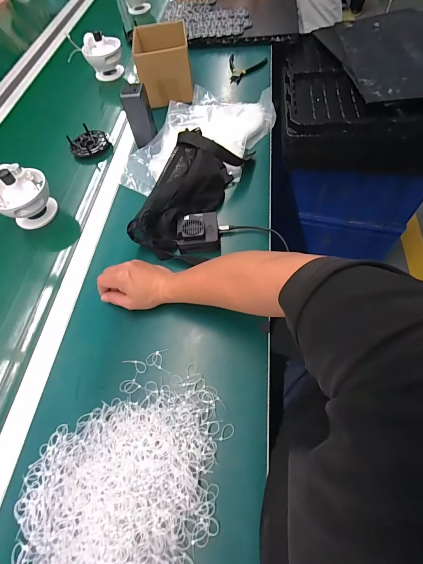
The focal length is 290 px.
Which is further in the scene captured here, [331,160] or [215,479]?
[331,160]

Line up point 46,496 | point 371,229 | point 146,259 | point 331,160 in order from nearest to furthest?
1. point 46,496
2. point 146,259
3. point 331,160
4. point 371,229

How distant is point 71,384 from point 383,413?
44.1 centimetres

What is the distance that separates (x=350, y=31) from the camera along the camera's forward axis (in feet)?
3.053

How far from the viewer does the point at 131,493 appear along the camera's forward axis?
0.358 metres

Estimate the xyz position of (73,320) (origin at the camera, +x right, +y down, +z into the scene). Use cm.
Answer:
(-24.0, 6.8, 51.2)

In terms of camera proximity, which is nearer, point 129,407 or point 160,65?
point 129,407

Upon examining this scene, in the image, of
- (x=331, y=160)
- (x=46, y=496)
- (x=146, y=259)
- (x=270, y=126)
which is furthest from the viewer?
(x=331, y=160)

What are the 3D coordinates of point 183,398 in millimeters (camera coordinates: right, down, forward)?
(-40, 168, 425)

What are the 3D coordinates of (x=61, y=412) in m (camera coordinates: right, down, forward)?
(-0.223, 0.194, 0.436)

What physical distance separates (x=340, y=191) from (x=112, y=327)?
87.1cm

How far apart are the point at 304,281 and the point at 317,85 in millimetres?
843

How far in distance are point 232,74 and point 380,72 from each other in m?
0.396

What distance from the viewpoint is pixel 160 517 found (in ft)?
1.145

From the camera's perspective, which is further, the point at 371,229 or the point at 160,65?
the point at 371,229

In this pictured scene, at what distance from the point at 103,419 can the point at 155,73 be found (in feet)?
2.561

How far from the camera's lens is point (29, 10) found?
1731mm

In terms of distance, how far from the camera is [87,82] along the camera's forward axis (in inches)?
38.38

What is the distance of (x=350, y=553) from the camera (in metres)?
0.163

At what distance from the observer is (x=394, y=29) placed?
88.7 centimetres

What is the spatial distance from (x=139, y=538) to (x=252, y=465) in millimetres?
153

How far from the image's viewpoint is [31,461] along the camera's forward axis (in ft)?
1.322

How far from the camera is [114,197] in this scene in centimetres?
65.1
